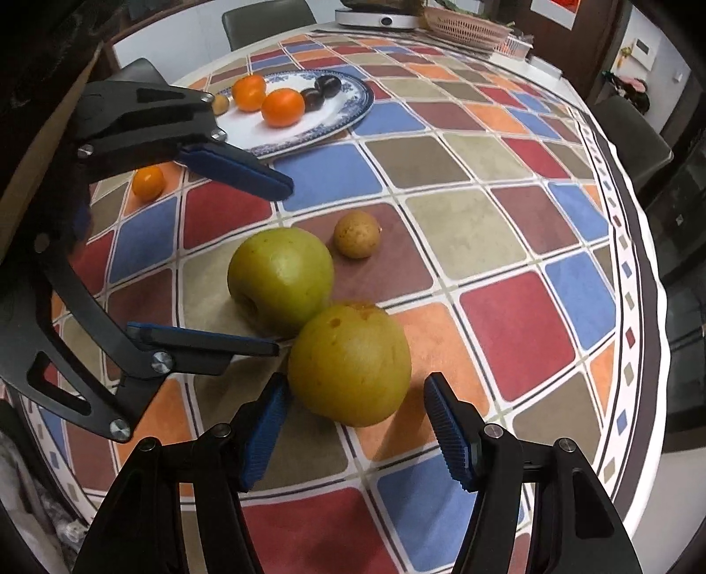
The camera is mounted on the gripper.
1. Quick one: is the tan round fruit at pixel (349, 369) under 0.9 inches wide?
no
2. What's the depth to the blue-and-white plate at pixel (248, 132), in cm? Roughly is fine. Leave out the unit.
20
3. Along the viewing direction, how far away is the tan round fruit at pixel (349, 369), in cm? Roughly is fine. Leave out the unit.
8
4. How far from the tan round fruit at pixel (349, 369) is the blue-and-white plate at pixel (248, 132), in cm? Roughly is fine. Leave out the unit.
24
